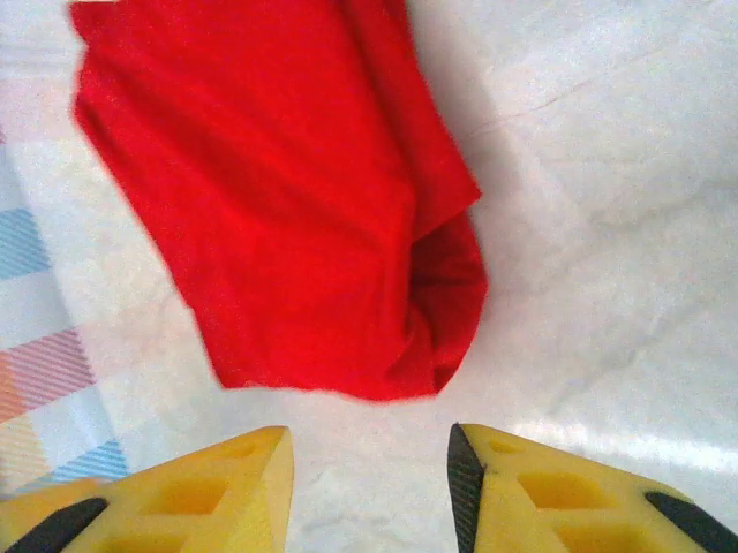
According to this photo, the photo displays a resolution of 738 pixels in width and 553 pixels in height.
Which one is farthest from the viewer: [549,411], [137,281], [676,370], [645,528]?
[137,281]

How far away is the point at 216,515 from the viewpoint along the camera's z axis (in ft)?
0.194

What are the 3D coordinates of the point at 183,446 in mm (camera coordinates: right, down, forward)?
(-174, 163, 435)

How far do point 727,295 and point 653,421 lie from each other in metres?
0.045

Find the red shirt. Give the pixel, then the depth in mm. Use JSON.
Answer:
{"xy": [290, 218], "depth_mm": 181}

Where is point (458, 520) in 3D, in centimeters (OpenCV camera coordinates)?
(1.8, 4.7, 8.7)

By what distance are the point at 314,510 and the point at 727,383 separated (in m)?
0.253

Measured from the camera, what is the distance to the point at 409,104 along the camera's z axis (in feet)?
0.479

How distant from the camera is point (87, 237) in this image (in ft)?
1.455

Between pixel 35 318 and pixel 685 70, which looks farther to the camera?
pixel 35 318

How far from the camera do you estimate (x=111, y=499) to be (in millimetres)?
63

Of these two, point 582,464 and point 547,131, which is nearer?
point 582,464

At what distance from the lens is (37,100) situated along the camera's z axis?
42.6 centimetres

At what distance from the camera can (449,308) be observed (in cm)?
15.4

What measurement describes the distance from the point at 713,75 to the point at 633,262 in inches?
1.93

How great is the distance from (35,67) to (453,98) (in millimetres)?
430

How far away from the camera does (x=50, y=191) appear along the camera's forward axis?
0.482 meters

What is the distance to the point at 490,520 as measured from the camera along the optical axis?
66mm
